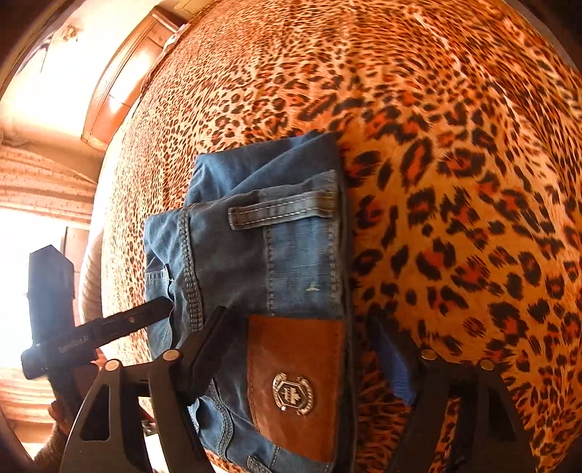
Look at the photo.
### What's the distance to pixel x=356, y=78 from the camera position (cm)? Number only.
12.6

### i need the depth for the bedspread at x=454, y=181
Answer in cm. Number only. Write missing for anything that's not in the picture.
9.2

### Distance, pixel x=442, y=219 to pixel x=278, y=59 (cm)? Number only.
22.3

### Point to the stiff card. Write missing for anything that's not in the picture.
missing

